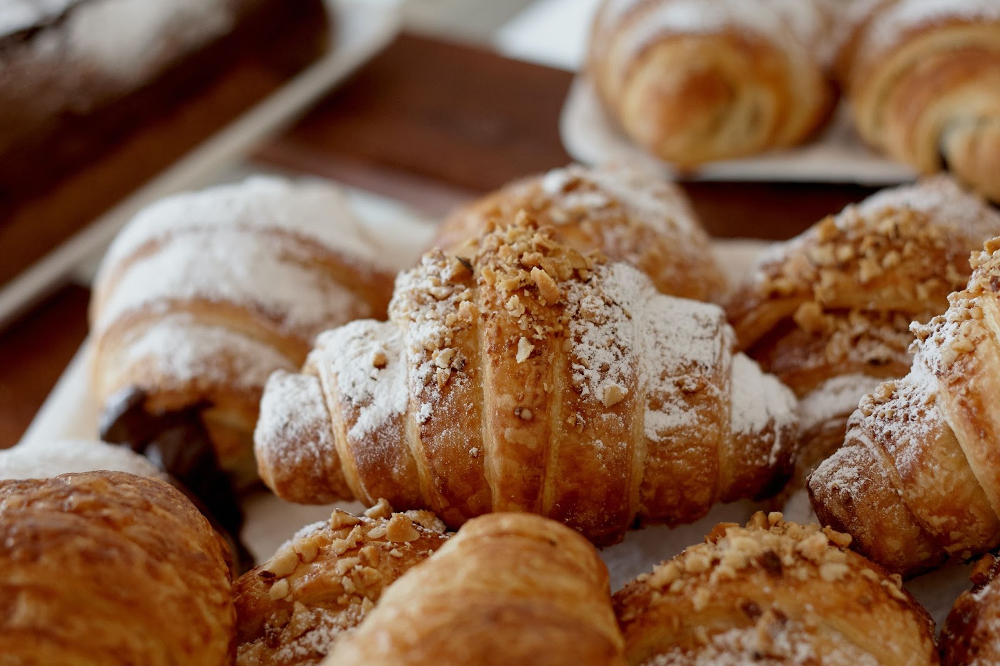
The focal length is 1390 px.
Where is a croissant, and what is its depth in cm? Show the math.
Location: (531, 396)
Opposite edges: (267, 396), (791, 400)
Span in the image = √((791 − 267)² + (400 − 396)²) = 524 px
Physical span ≈ 13.5 cm
Depth = focal length × physical span ÷ span in the image = 1390 × 13.5 ÷ 524 = 35.8 cm
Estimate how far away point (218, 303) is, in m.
0.43
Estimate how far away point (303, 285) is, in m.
0.45
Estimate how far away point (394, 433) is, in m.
0.36
